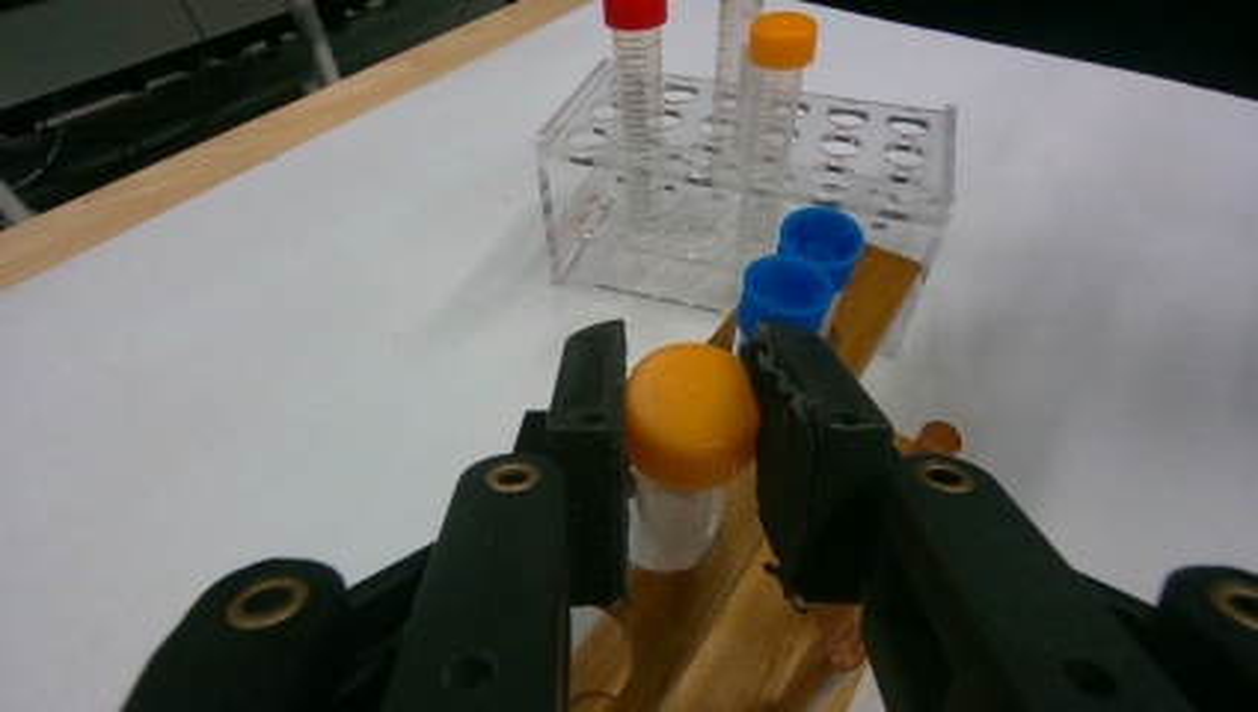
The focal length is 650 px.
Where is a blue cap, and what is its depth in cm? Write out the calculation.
Pixel: (823, 238)
Opposite edges: (790, 217), (855, 263)
Size in the image = √((855 - 790)² + (263 - 217)²) = 80 px
Physical size ≈ 1.6 cm
Depth = focal length × physical size / size in the image = 650 × 1.6 / 80 = 13.0 cm
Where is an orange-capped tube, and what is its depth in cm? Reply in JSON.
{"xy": [692, 416], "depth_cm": 8.5}
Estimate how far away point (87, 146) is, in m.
1.627
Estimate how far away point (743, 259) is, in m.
0.260
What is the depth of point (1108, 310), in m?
0.282
